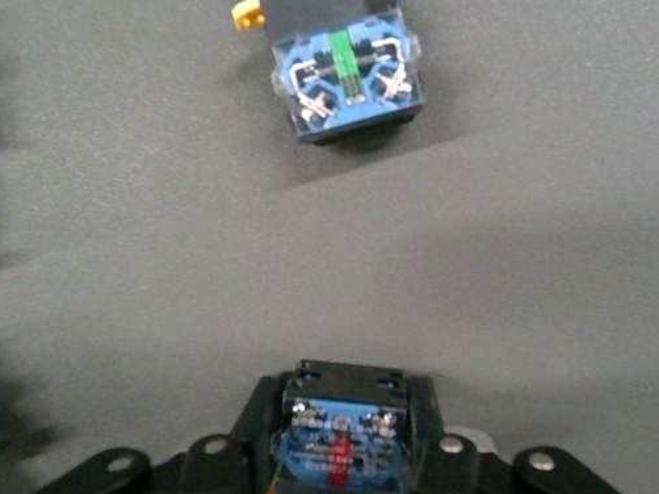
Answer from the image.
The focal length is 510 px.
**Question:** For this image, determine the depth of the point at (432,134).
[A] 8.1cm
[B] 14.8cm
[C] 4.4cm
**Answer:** B

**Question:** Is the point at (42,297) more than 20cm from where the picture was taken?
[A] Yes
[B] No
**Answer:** B

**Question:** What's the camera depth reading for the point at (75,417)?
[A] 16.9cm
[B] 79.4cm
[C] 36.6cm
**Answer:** A

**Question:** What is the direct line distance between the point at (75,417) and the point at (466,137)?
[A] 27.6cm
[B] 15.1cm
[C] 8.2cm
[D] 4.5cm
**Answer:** B

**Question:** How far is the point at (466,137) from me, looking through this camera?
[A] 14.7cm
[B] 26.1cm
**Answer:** A

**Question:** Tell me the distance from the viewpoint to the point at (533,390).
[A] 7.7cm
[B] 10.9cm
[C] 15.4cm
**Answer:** C

